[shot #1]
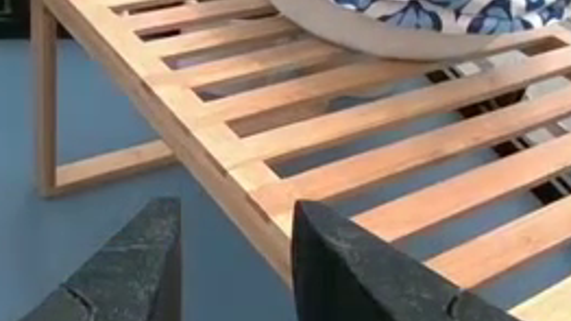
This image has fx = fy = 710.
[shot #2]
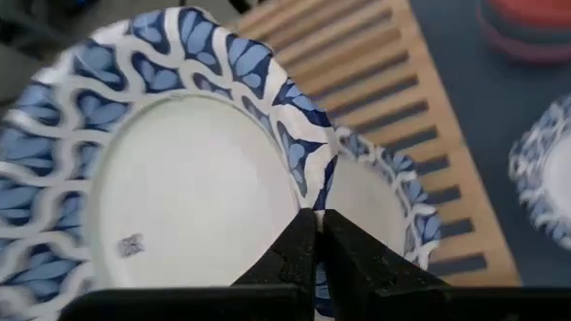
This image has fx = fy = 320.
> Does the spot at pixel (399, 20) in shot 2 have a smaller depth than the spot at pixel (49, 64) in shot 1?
yes
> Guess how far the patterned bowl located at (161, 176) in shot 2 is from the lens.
0.162 meters
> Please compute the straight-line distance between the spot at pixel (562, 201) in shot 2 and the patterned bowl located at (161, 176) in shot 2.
0.401 meters
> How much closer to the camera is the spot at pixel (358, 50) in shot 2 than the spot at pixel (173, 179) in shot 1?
0.180 meters
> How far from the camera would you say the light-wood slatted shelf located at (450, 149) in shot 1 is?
0.309 meters
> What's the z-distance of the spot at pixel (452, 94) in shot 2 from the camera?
0.447 meters
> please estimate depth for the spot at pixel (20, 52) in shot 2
3.192 meters
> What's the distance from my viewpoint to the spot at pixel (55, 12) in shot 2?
2.869 meters
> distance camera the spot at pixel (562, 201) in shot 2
0.330 meters
